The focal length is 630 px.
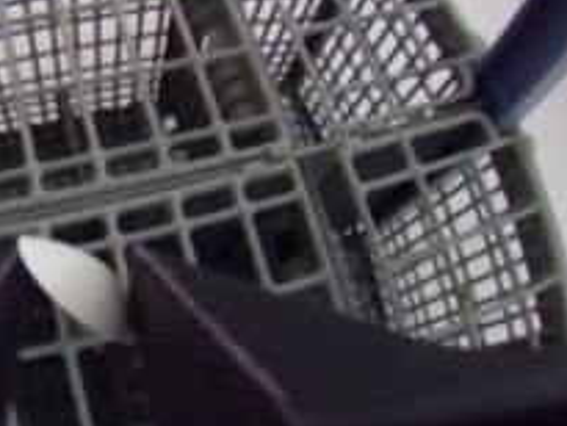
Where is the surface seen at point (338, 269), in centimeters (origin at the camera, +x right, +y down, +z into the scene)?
(1.3, 1.3, 14.2)

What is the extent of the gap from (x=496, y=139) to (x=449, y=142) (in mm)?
13

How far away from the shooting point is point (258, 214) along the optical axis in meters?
0.140

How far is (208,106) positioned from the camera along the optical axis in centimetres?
14.4

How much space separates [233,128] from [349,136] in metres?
0.029

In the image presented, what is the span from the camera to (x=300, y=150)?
14.6 centimetres

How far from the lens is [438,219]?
15.0 centimetres

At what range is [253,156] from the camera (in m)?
0.141

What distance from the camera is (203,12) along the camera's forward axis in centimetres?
15.8

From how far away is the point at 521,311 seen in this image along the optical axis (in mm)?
151

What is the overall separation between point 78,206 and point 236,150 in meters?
0.037

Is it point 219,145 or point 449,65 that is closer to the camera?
point 219,145

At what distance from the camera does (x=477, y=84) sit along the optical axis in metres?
0.162

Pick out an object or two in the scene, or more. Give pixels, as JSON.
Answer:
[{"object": "white utensil", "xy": [70, 297]}]

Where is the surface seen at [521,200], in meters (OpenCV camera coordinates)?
(0.064, -0.001, 0.160)
